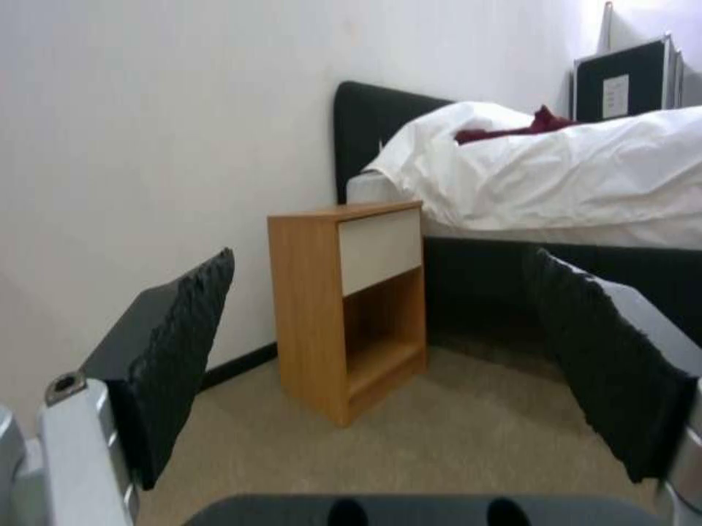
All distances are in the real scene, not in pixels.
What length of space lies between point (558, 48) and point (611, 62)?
0.474 metres

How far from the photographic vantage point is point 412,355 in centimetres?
117.4

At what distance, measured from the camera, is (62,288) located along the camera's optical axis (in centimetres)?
93.4

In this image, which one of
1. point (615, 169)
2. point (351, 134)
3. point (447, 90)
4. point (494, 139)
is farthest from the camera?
point (447, 90)

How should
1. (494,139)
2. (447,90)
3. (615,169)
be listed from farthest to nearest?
(447,90) → (494,139) → (615,169)

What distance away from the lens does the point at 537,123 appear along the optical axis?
126.3cm

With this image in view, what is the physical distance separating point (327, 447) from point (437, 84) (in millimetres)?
1697

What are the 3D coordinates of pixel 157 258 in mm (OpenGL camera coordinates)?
(-599, 12, -1095)

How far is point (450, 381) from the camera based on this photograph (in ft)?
3.712

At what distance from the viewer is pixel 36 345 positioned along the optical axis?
901mm

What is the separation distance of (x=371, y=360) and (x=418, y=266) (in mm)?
272

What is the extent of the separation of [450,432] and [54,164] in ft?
3.740

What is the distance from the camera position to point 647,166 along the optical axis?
813 mm

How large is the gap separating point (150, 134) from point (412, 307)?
91.2 centimetres

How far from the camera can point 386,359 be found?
1.125 meters

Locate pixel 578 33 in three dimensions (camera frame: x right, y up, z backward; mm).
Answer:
(2345, 1797, -3686)

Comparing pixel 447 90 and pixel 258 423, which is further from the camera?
pixel 447 90

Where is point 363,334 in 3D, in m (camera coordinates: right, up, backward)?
(0.043, -0.195, -1.314)

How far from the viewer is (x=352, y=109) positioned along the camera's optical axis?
1568 mm

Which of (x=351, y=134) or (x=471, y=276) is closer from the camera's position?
(x=471, y=276)

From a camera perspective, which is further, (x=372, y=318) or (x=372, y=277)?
(x=372, y=318)

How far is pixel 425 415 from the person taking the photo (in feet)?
3.228

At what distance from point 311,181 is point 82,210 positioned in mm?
785
